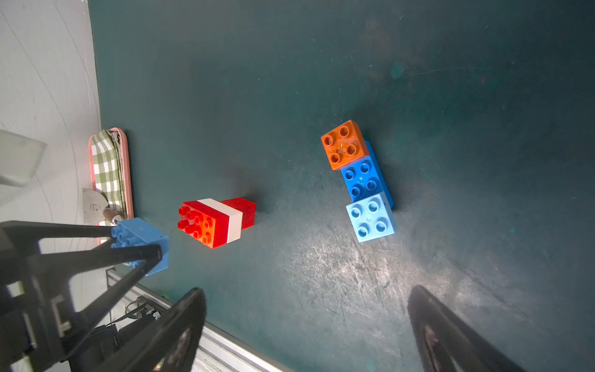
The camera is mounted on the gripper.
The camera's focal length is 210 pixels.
[INFO] the orange brick located at (344,143) z distance from camera: 7.3 inches
[INFO] object width the blue brick located at (370,214): 1.3 inches
[INFO] gripper opening for the orange brick located at (344,143): 1.3 inches
[INFO] the blue brick located at (370,214) distance from lens: 7.0 inches
